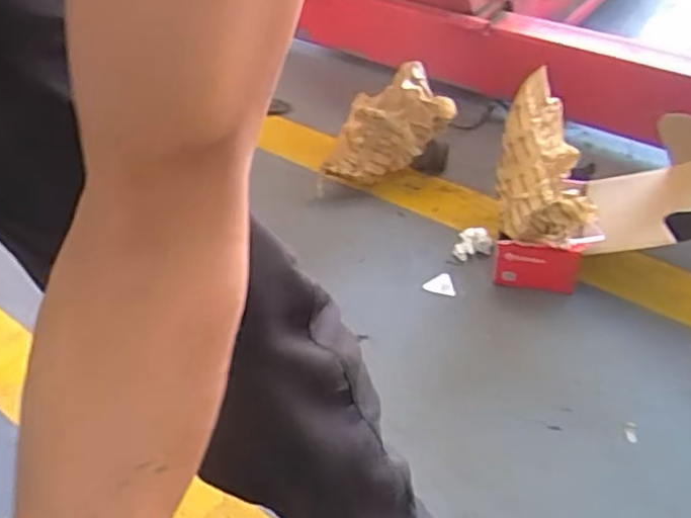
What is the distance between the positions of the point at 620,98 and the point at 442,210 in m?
0.60

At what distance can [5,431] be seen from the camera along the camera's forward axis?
975mm

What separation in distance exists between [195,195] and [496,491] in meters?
0.74

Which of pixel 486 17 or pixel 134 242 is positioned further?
pixel 486 17

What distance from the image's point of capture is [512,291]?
3.413ft

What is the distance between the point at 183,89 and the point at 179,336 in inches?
4.47

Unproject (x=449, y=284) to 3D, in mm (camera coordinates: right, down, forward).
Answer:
(159, 39, 1069)

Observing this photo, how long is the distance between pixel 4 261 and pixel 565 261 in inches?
34.64

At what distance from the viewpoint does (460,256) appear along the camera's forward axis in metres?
1.11

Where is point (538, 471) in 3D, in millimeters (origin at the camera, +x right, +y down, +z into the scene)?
(248, 274, 902)

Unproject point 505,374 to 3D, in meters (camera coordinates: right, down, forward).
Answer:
(0.227, 0.164, 0.995)

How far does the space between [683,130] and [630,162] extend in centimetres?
23.4

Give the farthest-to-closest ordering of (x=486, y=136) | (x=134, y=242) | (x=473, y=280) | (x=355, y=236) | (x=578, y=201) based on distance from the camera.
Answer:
(x=486, y=136), (x=355, y=236), (x=473, y=280), (x=578, y=201), (x=134, y=242)

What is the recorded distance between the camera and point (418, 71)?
3.880ft

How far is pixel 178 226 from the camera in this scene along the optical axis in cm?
30.1

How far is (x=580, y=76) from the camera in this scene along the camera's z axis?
1.63 meters

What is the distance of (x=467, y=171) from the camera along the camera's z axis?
1.37m

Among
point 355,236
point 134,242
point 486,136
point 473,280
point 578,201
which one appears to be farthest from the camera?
point 486,136

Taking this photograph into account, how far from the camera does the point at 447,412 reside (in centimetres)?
97.8

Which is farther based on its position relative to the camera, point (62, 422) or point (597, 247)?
point (597, 247)

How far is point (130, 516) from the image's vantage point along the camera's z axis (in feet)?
1.04

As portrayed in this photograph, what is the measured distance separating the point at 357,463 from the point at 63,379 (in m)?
0.25

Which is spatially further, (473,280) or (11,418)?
(473,280)
